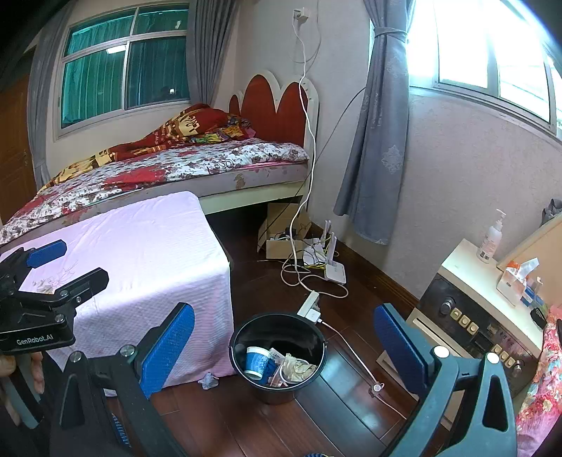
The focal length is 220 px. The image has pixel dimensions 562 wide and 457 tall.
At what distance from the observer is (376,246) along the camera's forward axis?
1.012 metres

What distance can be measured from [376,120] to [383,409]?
3.384 ft

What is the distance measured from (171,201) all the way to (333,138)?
86.2 cm

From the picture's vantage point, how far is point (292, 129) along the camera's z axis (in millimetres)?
1220

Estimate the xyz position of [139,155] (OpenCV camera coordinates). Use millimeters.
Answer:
(-1058, -635, 1233)

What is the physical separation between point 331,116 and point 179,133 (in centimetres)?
118.7

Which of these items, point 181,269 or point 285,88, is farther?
point 285,88

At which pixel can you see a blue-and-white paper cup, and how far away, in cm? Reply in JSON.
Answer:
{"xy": [258, 361], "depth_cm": 53.2}

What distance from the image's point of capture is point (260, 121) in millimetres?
1497

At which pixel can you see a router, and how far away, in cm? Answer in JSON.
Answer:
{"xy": [334, 270], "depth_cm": 106.5}

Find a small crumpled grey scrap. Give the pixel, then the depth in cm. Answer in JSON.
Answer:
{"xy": [208, 380], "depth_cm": 55.2}

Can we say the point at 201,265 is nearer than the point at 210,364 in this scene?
Yes

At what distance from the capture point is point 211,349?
1.754ft

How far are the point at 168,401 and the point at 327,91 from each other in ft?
5.110

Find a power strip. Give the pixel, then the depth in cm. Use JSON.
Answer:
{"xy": [309, 305], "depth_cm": 83.9}

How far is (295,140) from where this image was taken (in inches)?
48.42

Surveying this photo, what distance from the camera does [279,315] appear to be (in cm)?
58.2

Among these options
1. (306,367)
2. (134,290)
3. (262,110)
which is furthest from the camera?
(262,110)

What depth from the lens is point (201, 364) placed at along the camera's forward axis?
1.796ft

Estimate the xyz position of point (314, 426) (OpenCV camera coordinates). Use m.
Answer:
(0.098, 0.569, 0.479)

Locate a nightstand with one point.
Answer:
(474, 316)

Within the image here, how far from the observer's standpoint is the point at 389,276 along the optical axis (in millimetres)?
976
